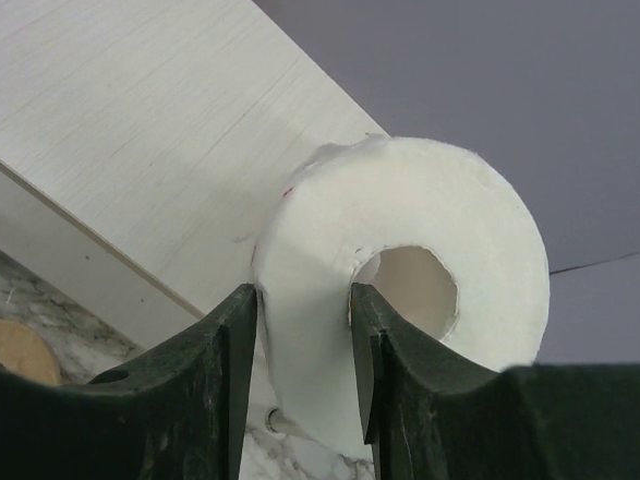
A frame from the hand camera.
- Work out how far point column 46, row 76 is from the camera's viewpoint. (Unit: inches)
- around 8.8 inches
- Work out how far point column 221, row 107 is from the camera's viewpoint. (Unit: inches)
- around 10.6 inches
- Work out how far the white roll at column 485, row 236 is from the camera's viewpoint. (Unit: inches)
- around 5.7 inches
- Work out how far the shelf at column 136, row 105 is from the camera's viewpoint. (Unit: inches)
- around 9.6 inches
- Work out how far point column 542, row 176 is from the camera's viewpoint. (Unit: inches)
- around 22.9 inches
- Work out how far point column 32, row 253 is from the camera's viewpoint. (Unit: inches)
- around 17.4 inches
